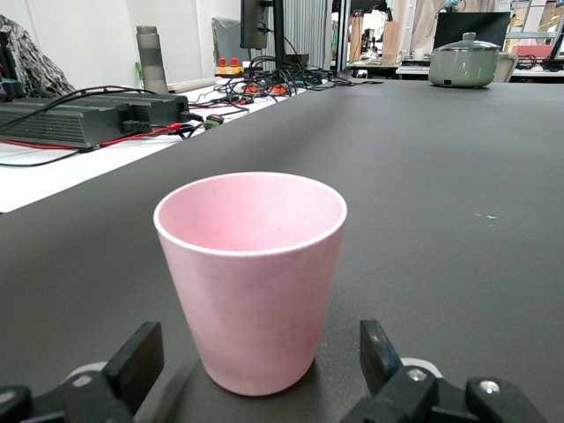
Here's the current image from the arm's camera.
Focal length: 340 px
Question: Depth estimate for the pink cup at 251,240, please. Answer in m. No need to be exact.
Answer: 0.18 m

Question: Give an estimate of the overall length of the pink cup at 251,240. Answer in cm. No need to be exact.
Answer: 10 cm

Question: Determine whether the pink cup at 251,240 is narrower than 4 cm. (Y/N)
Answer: N

